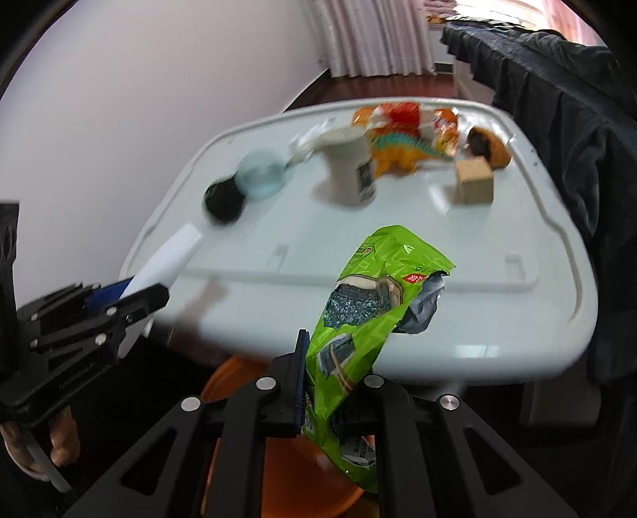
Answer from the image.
[request] I want to know how far point <389, 381> is from point <390, 205>. Report lengths in cm. Just the number.
[reply] 20.2
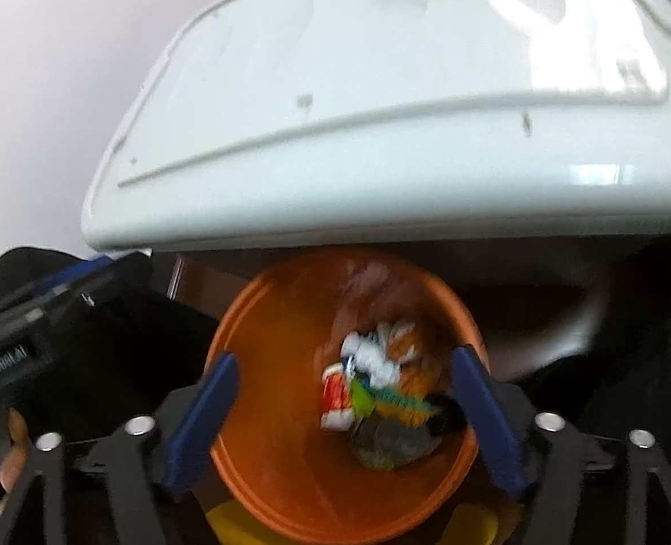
[request] I want to know how far point <465, 293> is from point <501, 175>. Report lengths in cm. Just the number.
[reply] 37.2
